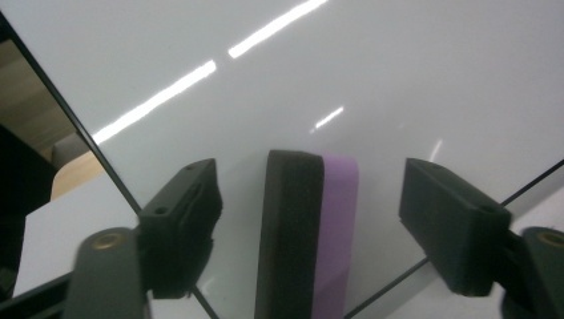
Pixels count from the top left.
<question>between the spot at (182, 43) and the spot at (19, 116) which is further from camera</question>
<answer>spot at (19, 116)</answer>
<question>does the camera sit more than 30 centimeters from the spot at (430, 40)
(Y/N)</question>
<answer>N.</answer>
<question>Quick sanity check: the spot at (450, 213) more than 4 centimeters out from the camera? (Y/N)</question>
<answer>Y.</answer>
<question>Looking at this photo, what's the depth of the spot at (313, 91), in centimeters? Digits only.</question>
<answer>15</answer>
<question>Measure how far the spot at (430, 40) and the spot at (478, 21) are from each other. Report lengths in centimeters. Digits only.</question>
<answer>3</answer>
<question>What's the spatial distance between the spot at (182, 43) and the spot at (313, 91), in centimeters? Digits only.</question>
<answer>7</answer>
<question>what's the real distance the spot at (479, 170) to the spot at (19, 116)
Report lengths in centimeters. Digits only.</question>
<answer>152</answer>
